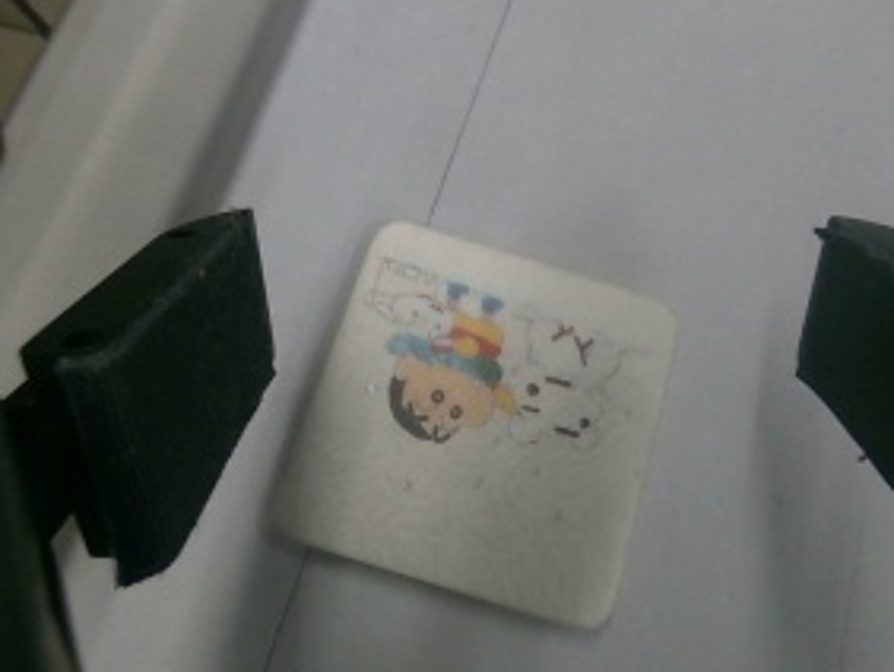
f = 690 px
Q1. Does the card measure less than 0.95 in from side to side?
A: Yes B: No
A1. B

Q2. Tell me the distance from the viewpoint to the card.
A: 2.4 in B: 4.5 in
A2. B

